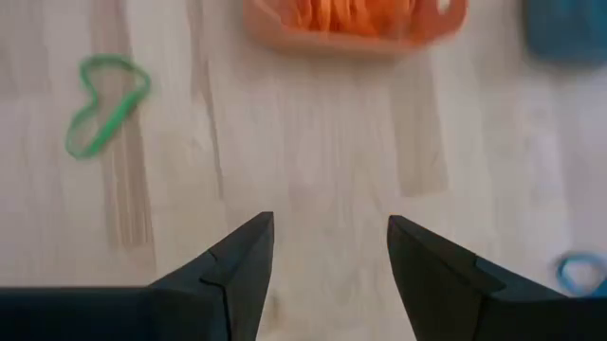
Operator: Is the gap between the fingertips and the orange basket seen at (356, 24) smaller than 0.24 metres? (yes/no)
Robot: yes
